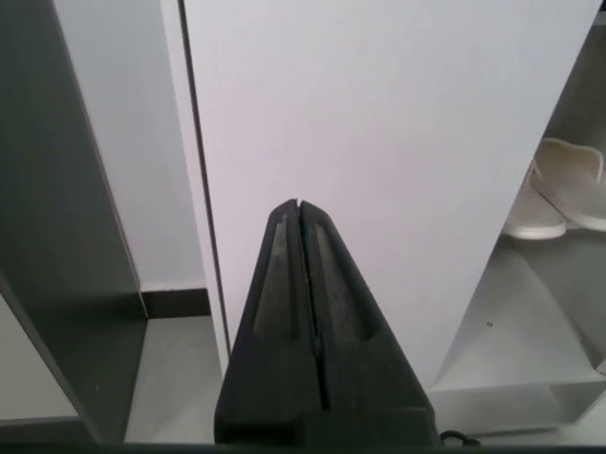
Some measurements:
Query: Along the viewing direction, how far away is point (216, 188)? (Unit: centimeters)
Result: 32.3 cm.
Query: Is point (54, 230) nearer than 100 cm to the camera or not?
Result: Yes.
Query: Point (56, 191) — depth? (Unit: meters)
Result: 0.470 m.
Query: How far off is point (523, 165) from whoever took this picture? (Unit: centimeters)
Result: 35.6 cm.
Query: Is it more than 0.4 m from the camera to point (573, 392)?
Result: Yes.
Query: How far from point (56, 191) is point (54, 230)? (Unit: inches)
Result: 1.9 in.
